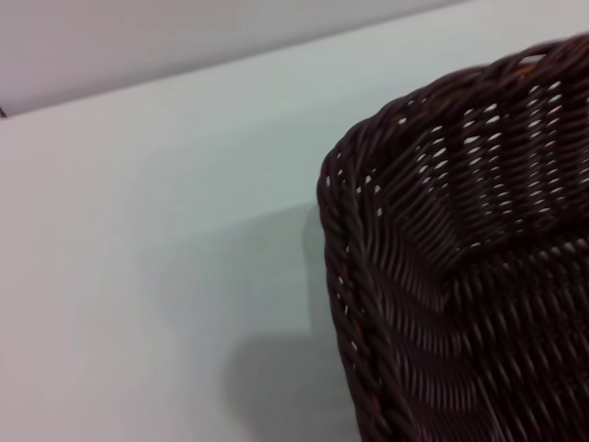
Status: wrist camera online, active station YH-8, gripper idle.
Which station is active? The active station is YH-8.
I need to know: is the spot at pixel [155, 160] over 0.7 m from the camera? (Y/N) N.
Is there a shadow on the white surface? Yes, there is a shadow on the white surface.
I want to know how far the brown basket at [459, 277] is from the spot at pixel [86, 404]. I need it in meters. 0.193 m.
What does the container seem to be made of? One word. Wicker
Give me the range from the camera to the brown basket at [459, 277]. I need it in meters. 0.288 m.
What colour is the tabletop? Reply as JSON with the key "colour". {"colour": "white"}
